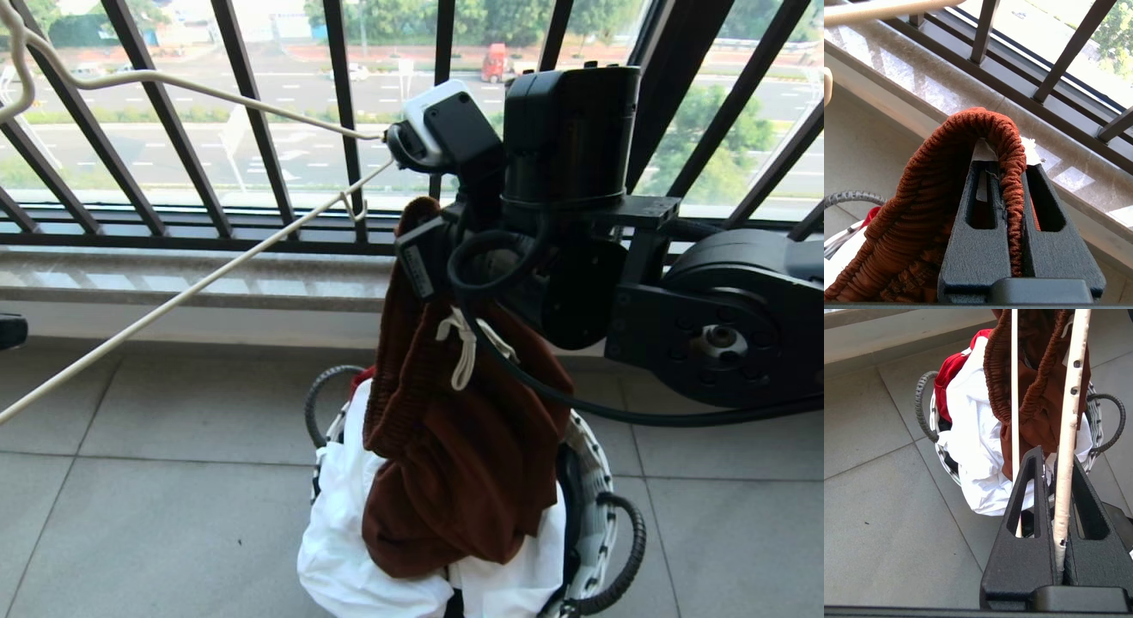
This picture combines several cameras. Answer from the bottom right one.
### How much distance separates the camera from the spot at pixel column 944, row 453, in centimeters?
53.3 cm

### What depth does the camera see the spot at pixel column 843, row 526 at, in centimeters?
79.0 cm

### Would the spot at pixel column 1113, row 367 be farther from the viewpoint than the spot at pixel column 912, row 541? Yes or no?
yes

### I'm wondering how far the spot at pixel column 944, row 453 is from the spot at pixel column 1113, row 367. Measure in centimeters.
89.2 cm

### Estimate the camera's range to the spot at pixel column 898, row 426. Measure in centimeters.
84.9 cm

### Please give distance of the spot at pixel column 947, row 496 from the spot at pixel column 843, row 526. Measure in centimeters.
27.4 cm

